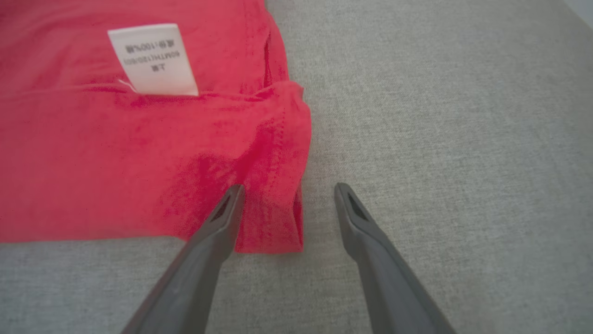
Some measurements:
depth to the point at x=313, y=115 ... 13.0 cm
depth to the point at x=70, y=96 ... 12.1 cm
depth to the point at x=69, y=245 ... 10.5 cm
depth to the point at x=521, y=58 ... 15.4 cm
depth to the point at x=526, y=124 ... 13.0 cm
